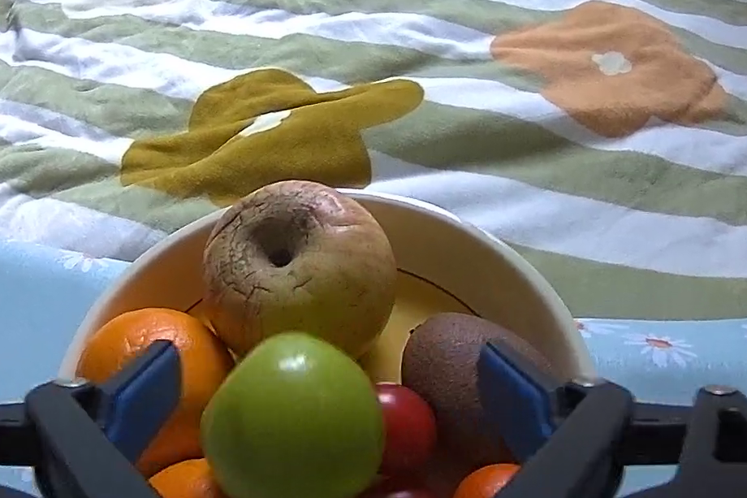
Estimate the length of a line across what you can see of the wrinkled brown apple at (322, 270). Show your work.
True span ≈ 7.0 cm
Opposite edges: (201, 267), (398, 272)
Span in pixels = √((398 - 201)² + (272 - 267)²) = 197 px
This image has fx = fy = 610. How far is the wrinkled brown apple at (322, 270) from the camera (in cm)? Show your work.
Depth = focal length · true span / span in pixels = 610 · 7.0 / 197 = 21.7 cm
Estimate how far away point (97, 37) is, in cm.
77.6
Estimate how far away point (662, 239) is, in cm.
48.0
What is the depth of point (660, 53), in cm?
63.9
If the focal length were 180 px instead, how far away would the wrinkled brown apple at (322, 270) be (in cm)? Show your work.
Depth = focal length · true span / span in pixels = 180 · 7.0 / 197 = 6.4 cm
